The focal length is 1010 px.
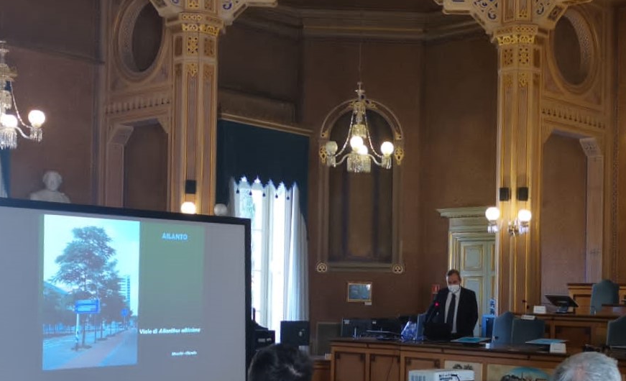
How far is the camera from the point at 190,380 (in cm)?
559

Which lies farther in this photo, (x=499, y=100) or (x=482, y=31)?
(x=482, y=31)

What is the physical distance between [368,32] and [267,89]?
2.02m

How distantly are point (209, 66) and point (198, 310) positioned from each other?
26.2 feet

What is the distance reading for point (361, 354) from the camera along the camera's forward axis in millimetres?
11349

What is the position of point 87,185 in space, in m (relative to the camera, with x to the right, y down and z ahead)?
(-3.27, -0.07, 15.13)

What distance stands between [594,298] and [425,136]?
4.54 metres

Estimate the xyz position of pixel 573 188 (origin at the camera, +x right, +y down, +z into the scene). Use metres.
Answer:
(4.23, -0.03, 16.13)

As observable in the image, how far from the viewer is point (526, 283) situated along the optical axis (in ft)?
41.5

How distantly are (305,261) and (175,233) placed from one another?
11.1m

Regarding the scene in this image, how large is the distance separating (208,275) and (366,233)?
11507 mm

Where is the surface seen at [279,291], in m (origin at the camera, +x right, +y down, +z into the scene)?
(-0.53, 1.64, 16.59)

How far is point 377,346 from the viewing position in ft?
36.7

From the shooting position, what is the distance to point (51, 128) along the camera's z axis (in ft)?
48.3

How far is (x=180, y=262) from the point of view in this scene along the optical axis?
18.2 ft

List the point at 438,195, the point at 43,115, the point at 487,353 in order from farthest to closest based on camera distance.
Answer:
the point at 438,195 → the point at 43,115 → the point at 487,353

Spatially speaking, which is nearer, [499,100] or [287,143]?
[499,100]

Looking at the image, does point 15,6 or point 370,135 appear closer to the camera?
point 15,6

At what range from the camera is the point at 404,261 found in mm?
17007

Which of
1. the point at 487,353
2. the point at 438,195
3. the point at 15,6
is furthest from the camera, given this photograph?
the point at 438,195

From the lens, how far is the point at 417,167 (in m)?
17.3

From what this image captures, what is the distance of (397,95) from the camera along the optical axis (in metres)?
17.2

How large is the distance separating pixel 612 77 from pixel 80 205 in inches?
494
